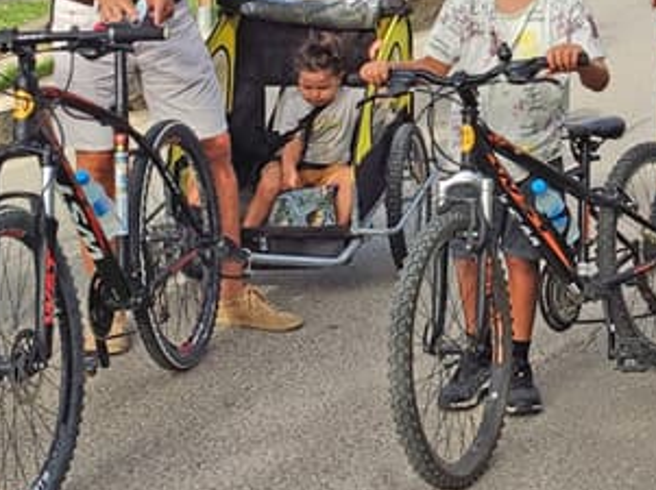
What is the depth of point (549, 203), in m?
4.402
